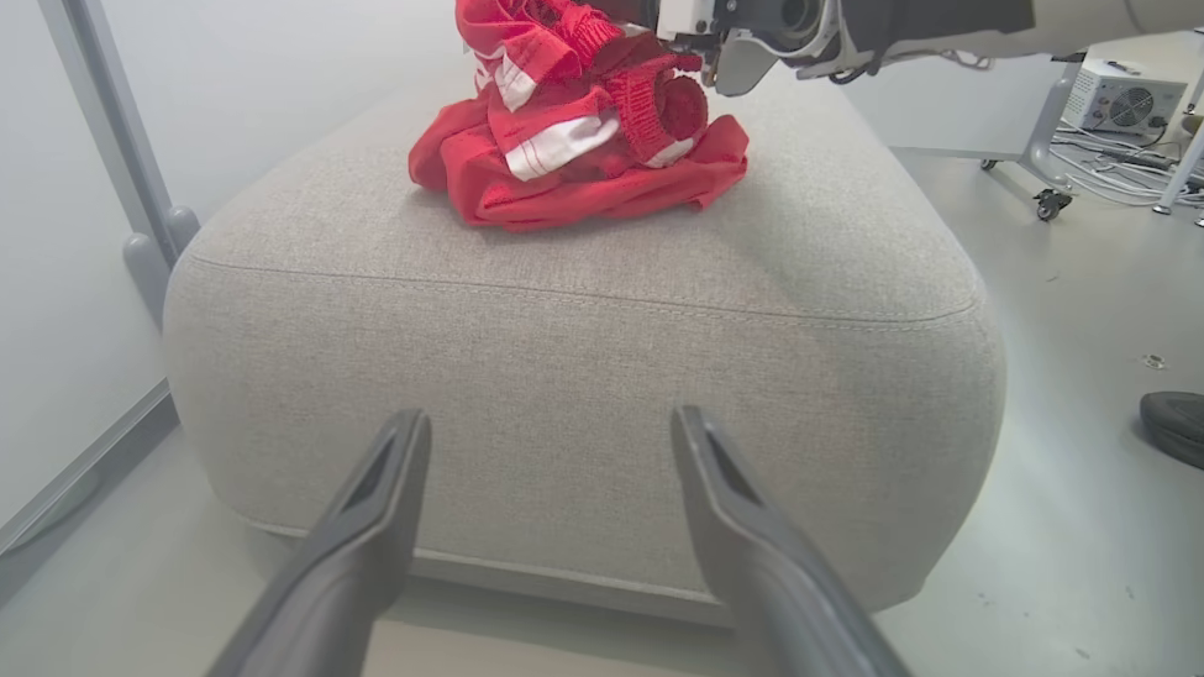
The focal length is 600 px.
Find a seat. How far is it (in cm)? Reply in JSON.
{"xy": [574, 316], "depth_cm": 33.5}
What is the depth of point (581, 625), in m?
0.542
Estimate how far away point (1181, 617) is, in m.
0.527
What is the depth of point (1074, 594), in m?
0.550
